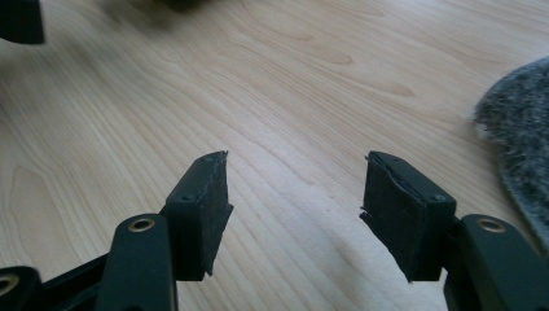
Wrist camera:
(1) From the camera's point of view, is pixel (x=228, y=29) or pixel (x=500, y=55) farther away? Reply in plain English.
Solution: Pixel (x=228, y=29) is the farther one.
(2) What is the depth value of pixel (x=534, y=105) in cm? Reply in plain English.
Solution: 13.0 centimeters from the camera.
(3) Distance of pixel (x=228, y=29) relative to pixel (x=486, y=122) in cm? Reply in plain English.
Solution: Roughly 20.5 centimeters.
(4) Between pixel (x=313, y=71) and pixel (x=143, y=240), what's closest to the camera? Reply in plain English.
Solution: Pixel (x=143, y=240) is the nearer one.
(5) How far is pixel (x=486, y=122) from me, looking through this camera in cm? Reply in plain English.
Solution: About 15.2 centimeters from the camera.
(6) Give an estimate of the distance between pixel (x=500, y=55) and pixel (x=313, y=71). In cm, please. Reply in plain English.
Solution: Close to 13.1 centimeters.
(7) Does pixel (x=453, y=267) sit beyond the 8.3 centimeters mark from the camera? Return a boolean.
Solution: false
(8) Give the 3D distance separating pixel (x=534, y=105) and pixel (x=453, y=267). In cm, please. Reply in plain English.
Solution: Looks like 11.3 centimeters.
